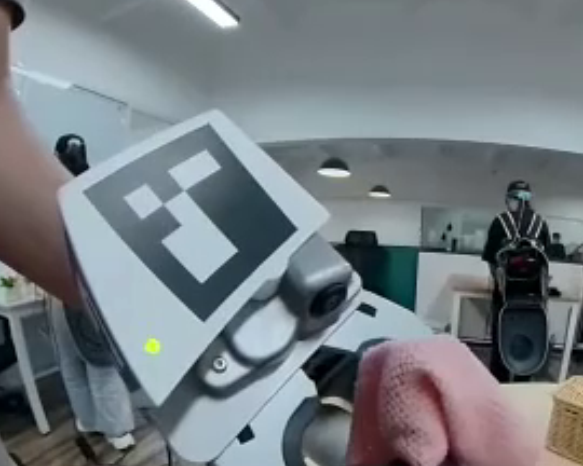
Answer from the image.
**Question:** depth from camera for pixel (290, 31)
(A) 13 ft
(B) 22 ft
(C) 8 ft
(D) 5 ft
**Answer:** (A)

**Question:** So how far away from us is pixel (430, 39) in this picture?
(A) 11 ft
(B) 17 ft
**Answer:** (A)

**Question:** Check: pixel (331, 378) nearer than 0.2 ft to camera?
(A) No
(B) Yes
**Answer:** (A)

